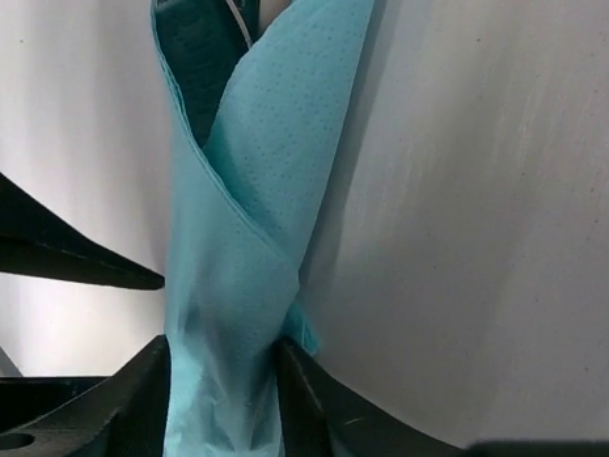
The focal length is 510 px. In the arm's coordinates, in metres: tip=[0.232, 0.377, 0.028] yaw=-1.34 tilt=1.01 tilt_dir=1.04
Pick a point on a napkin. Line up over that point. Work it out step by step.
Napkin: pixel (250, 229)
Going straight down, the gripper lands at: (225, 344)
Offset right in the image ≈ 0.016 m
Offset up in the image ≈ 0.036 m
Image right, in the arm's axes = (cos(yaw), sin(yaw)) = (cos(-1.34), sin(-1.34)) = (0.229, -0.973)
Image up, in the arm's axes = (-sin(yaw), cos(yaw)) = (0.973, 0.229)
Move = offset right * image right + offset up * image up = 0.016 * (0.229, -0.973) + 0.036 * (0.973, 0.229) = (0.039, -0.007) m
Goal = tip + move = (0.232, 0.377) + (0.039, -0.007) = (0.271, 0.370) m
Distance to move = sqrt(0.039^2 + (-0.007)^2) = 0.040 m
Lined up before the move (within 0.02 m)? 0.040 >= 0.02, so no
